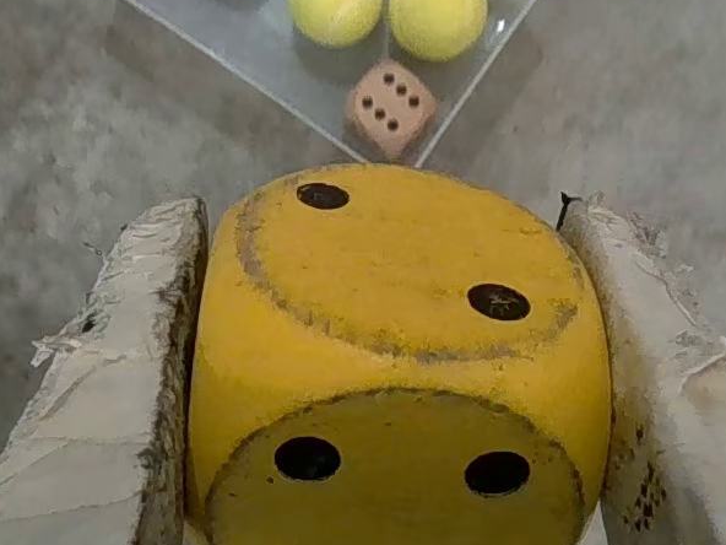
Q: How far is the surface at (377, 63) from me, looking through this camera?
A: Somewhere near 22.2 inches.
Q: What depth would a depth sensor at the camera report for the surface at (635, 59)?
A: I'd estimate 22.4 inches.
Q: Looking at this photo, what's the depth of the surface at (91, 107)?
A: Roughly 22.3 inches.
